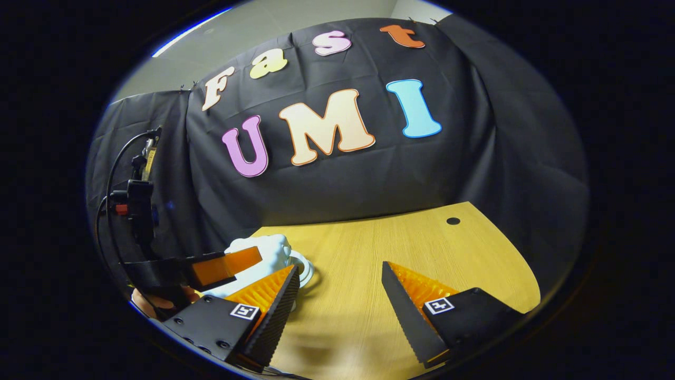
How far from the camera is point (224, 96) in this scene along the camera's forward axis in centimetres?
60.3

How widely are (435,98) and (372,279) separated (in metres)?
0.78

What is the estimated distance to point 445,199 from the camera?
2.111 ft

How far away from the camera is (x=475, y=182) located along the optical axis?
584 millimetres

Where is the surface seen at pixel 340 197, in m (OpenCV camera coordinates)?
(0.010, 0.008, 0.720)

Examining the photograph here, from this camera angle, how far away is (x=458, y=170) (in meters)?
0.58

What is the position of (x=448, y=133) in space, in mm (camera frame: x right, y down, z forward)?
(452, -286, 537)

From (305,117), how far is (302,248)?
23.93 inches

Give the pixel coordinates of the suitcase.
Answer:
[263,253]

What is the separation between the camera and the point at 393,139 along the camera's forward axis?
0.60 meters

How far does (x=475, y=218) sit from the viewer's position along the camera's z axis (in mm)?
489

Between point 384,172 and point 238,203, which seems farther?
point 238,203

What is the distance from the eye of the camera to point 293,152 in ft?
2.24

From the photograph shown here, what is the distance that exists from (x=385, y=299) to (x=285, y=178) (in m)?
0.65

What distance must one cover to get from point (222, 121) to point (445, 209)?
3.968 ft

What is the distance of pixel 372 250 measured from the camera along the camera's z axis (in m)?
0.53
